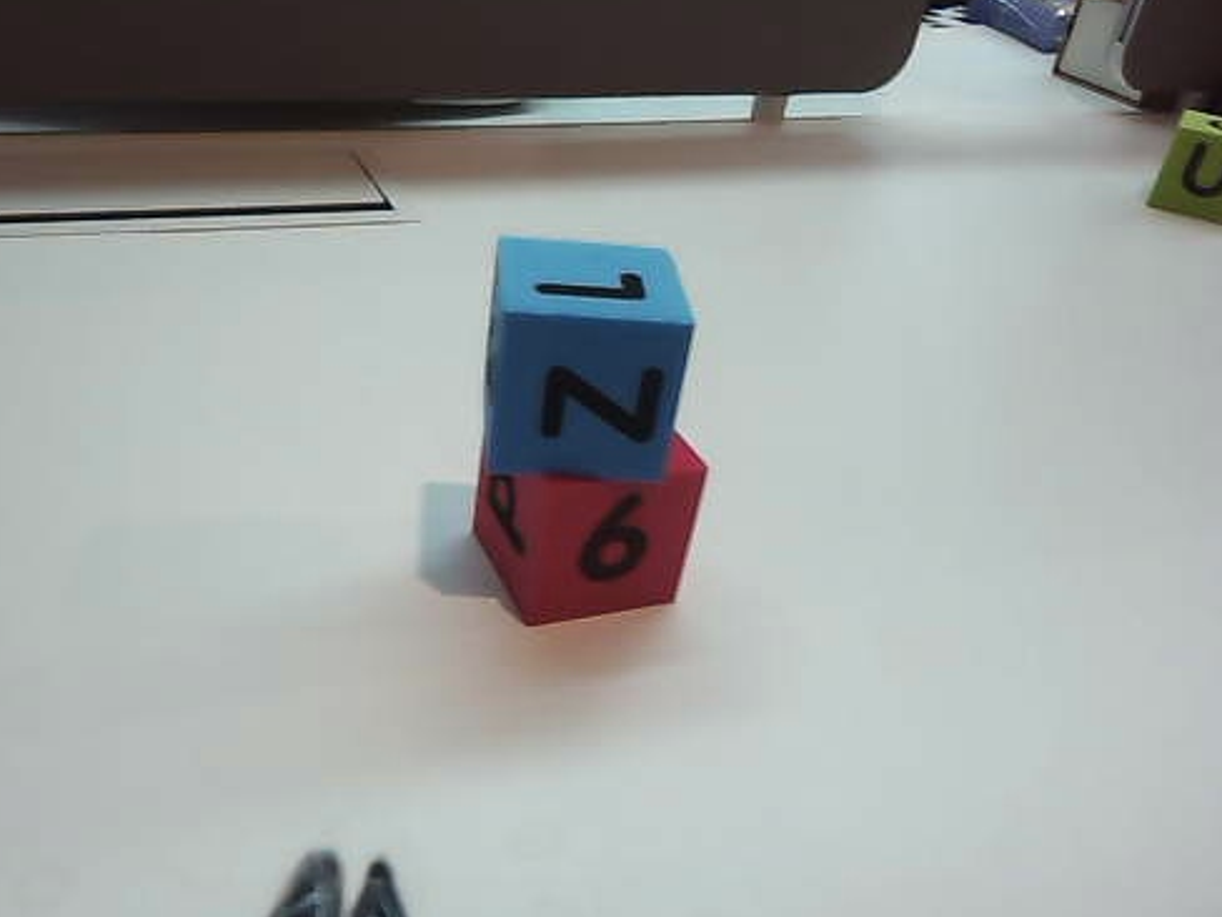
Want the green block located at <1200, 181> farther from the image centre? Push it from which side, left or right?
left
With a dark bar growing down from the image's top, would the blue block located at <594, 321> stay uncovered longer than the red block located at <577, 544>?
no
If you removed whichever of the green block located at <1200, 181> or the red block located at <577, 544> is further right in the image, which would remain?
the red block
Lowering the maximum range of a depth filter until one of the blue block located at <594, 321> or the green block located at <1200, 181> is dropped, which goes first?
the green block
Would the green block located at <1200, 181> take up more of the picture if it were relocated to the blue block located at <594, 321>'s position?
yes
If you scatter-plot the objects' pixel coordinates on matplotlib's default y-up axes without inverting them, which of the blue block located at <594, 321> or the green block located at <1200, 181> is plotted higher?
the blue block
